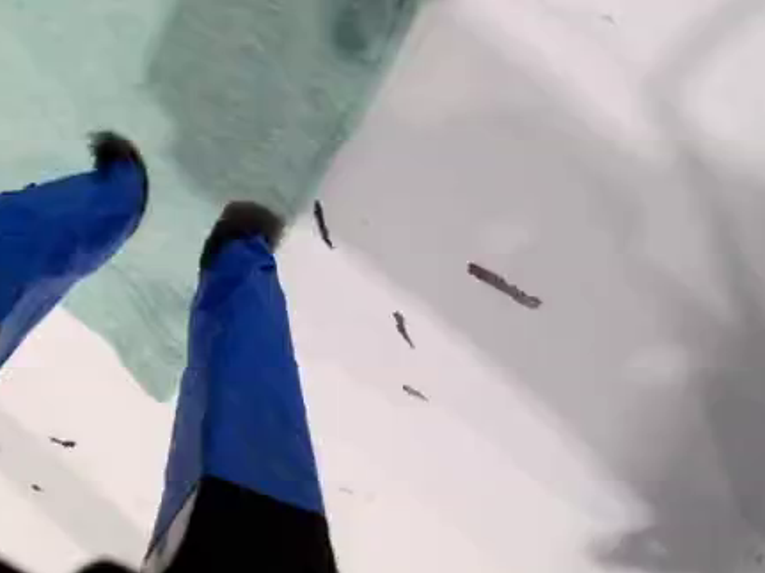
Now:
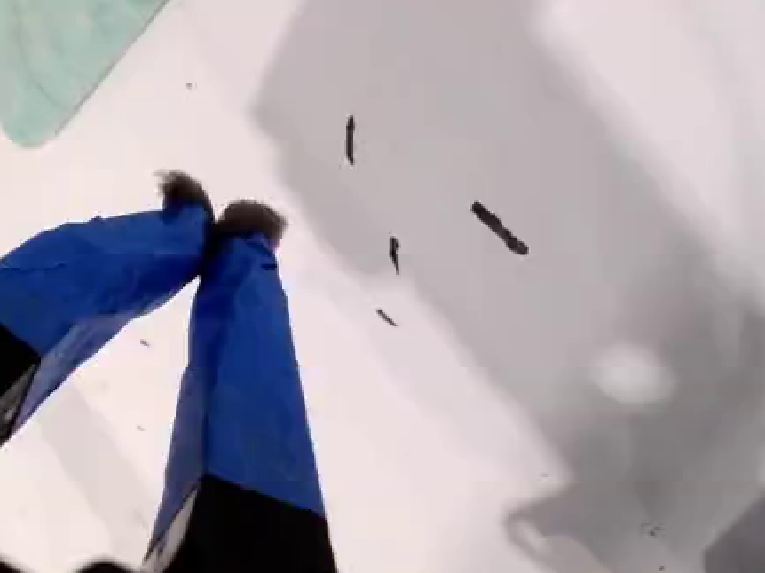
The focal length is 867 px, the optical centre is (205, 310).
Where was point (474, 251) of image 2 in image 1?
[486, 307]
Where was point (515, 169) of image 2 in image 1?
[503, 219]
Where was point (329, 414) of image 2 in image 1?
[385, 495]
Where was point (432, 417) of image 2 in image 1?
[493, 478]
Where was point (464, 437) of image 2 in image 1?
[532, 490]
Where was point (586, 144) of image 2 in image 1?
[570, 179]
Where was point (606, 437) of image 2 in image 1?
[681, 461]
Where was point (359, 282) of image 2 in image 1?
[376, 362]
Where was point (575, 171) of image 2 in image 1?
[567, 207]
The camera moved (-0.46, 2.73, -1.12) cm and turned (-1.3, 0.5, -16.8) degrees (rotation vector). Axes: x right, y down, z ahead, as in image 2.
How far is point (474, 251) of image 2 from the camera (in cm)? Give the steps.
Same point in image 1: (486, 307)
Lens distortion: small
Corrected for the turn = (486, 307) rotated by (1.3, -0.5, 16.8) degrees = (469, 368)
Parallax in y = 368 - 251 = 117 px
Pixels from centre = 368 - 310 = 58 px
Depth = (focal length × move down - pixels from centre × move ahead) / parallax = (867 × 2.73 - 58 × (-1.12)) / 117 = (2366.91 - (-64.96)) / 117 = 2431.87 / 117 = 20.8 cm
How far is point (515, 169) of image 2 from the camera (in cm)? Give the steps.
Same point in image 1: (503, 219)
Lens distortion: small
Corrected for the turn = (503, 219) rotated by (1.3, -0.5, 16.8) degrees = (511, 289)
Parallax in y = 289 - 169 = 120 px
Pixels from centre = 289 - 310 = -21 px
Depth = (focal length × move down - pixels from centre × move ahead) / parallax = (867 × 2.73 - (-21) × (-1.12)) / 120 = (2366.91 - 23.52) / 120 = 2343.39 / 120 = 19.5 cm
